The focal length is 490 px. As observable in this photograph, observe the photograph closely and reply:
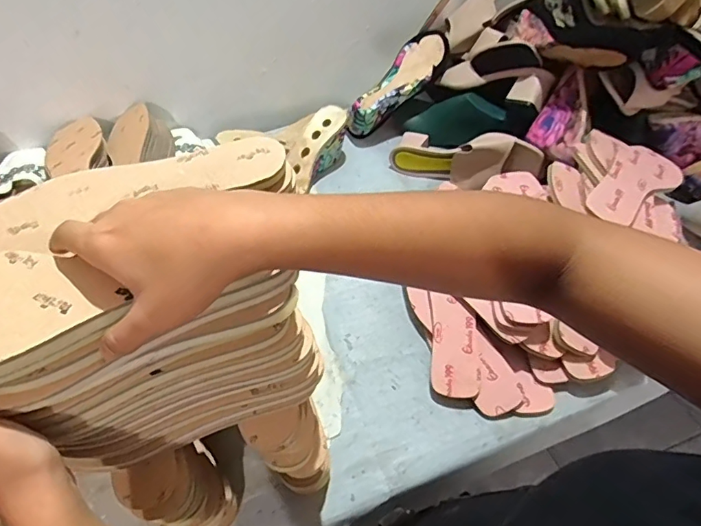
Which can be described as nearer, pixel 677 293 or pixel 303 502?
pixel 677 293

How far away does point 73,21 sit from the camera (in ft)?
2.251

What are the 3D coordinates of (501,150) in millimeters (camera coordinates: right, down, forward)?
(237, -178, 796)

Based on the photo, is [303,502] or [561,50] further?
[561,50]

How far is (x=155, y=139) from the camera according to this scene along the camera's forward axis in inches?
29.76

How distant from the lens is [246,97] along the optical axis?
2.943 feet

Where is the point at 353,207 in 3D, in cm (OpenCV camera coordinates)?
(0.1, -2.9, 25.6)

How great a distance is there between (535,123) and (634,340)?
62.2cm

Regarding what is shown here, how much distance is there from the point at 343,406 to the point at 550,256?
392mm

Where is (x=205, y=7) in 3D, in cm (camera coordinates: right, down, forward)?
(-23.2, -40.7, 75.9)

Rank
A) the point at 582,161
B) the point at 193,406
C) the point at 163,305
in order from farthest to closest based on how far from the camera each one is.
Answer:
the point at 582,161
the point at 193,406
the point at 163,305

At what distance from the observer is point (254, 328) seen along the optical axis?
0.316 meters

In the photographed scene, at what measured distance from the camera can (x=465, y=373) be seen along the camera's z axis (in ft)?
2.008

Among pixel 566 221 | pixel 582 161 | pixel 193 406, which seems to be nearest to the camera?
pixel 566 221

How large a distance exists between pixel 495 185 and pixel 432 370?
0.287 meters

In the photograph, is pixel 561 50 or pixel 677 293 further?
pixel 561 50

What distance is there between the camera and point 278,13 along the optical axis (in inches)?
31.68

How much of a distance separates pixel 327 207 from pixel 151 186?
0.563 feet

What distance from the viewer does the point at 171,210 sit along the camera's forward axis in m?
0.242

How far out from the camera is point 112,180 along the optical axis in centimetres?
35.7

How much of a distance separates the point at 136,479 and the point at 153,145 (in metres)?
0.533

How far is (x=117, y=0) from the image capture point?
701mm

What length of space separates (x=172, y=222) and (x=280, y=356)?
0.148 m
